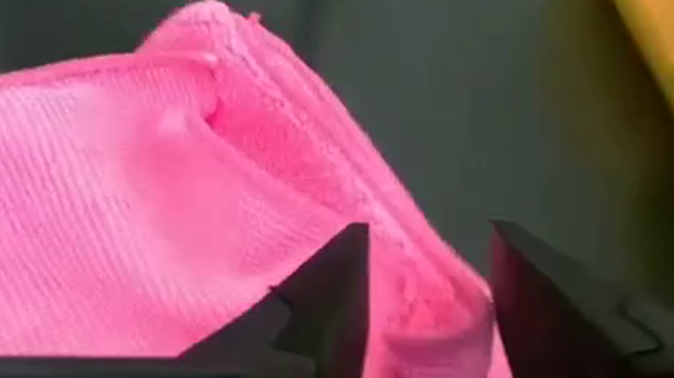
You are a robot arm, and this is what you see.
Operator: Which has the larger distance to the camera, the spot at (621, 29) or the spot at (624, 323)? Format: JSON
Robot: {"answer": "spot at (621, 29)"}
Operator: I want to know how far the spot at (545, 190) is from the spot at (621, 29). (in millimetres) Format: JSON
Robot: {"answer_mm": 107}
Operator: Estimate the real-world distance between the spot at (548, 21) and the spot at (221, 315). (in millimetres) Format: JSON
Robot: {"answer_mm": 188}
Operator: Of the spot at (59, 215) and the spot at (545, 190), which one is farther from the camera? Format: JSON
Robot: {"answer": "spot at (545, 190)"}
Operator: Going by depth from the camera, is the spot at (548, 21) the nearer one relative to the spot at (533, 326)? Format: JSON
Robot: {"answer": false}
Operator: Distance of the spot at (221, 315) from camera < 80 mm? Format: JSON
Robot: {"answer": false}
